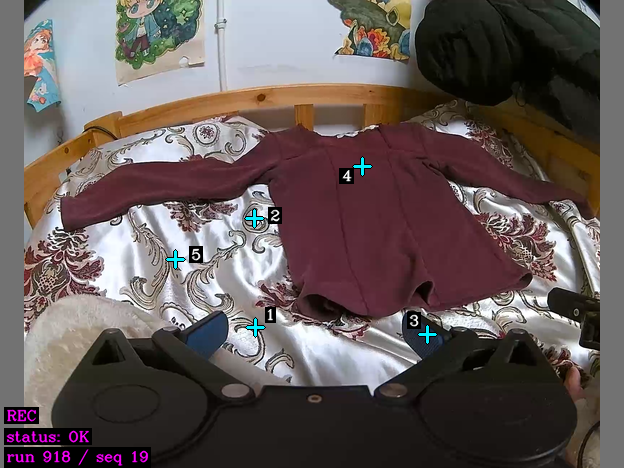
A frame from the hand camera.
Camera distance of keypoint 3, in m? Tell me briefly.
Around 0.105 m.
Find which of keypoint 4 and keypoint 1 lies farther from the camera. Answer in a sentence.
That's keypoint 4.
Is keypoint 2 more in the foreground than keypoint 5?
No.
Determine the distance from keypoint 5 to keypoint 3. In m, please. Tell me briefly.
roughly 0.315 m
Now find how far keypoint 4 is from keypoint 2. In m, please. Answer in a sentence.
It comes to 0.244 m.
